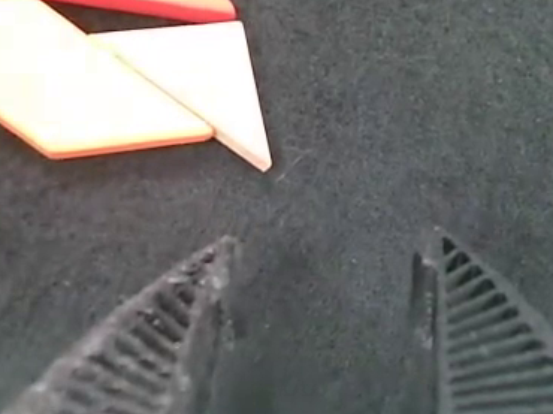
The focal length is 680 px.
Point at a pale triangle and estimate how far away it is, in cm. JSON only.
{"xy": [204, 79], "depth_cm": 14.8}
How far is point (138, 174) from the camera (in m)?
0.145
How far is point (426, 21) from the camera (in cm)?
17.4
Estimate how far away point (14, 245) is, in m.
0.135
